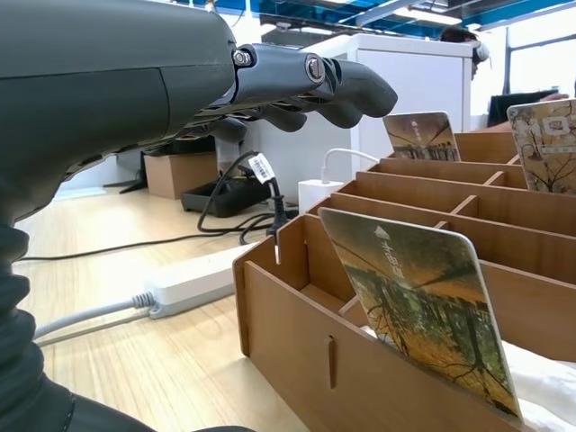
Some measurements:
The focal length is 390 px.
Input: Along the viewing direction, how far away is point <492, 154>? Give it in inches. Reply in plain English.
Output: Point <492, 154> appears at a camera distance of 9.2 inches.
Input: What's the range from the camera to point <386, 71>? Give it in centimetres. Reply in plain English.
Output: The z-distance from the camera to point <386, 71> is 43.8 centimetres.
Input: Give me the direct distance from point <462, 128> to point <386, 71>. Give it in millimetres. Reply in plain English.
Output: Measured point to point, point <462, 128> and point <386, 71> are 149 millimetres apart.
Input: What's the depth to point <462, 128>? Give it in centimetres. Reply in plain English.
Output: Point <462, 128> lies at roughly 51.3 centimetres from the camera.
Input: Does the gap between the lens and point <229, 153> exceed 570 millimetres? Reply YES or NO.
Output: YES
